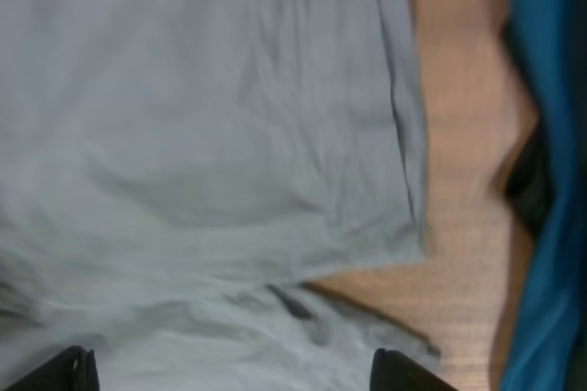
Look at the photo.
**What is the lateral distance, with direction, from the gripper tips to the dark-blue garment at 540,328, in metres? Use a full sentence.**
In the left-right direction, the dark-blue garment at 540,328 is displaced from the claw by 0.204 metres to the right.

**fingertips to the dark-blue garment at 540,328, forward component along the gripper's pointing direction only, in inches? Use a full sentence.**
Looking down the gripper's axis, the fingertips are behind the dark-blue garment at 540,328 by 6.2 inches.

